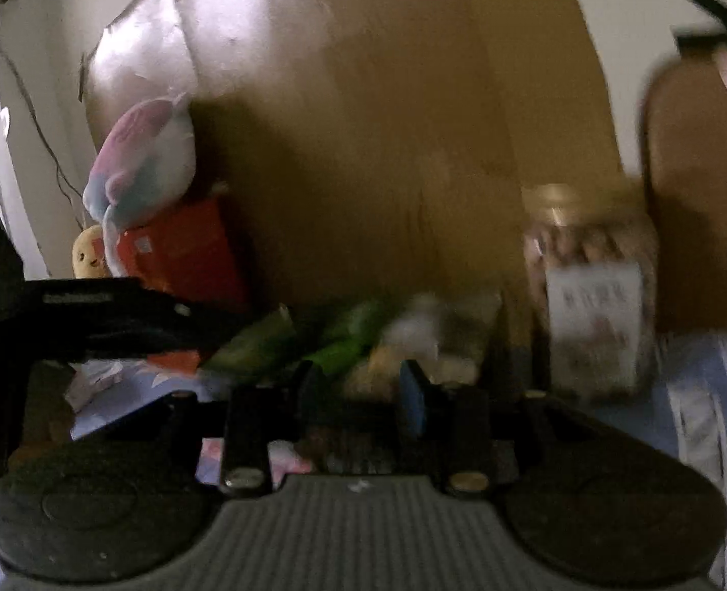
- which is deeper point (263,354) or point (546,248)
- point (263,354)
- which is deeper point (258,15) or point (676,317)
- point (258,15)
- which is deeper point (416,134) or point (320,442)
- point (416,134)
- Roughly how far is point (258,15) from point (320,442) in the actual scene (centimeters)?
- 38.5 centimetres
- How far back from the lens is point (487,180) (centimeters)?
- 29.1 centimetres
- What is the distance between point (676,317) and point (487,180), measured point to point (centimeters)?
- 20.4 centimetres
- So how far is point (546,248) from point (263,354) (centimeters)?
- 20.0 centimetres
